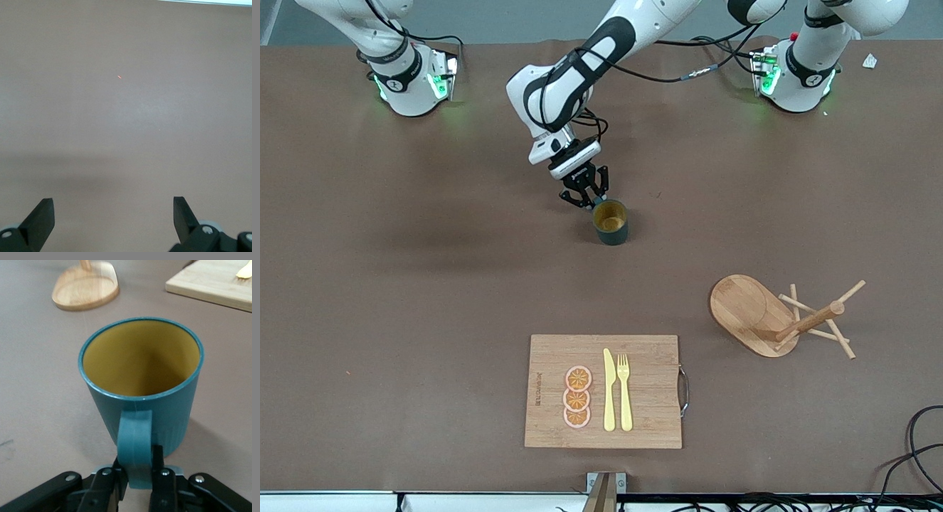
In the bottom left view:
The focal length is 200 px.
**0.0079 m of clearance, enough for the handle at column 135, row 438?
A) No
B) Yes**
A)

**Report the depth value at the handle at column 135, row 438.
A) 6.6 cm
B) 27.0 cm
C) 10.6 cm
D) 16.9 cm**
C)

